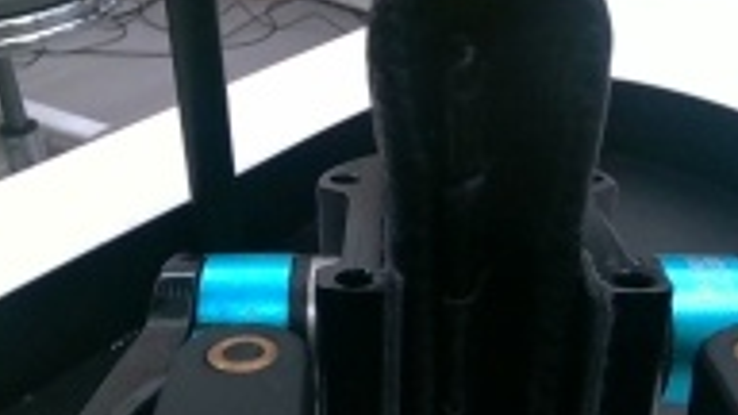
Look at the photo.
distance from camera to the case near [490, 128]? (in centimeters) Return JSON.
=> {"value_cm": 7.9}
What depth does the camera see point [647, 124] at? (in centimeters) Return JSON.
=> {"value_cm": 28.1}
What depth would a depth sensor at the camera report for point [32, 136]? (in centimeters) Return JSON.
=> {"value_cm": 105.9}
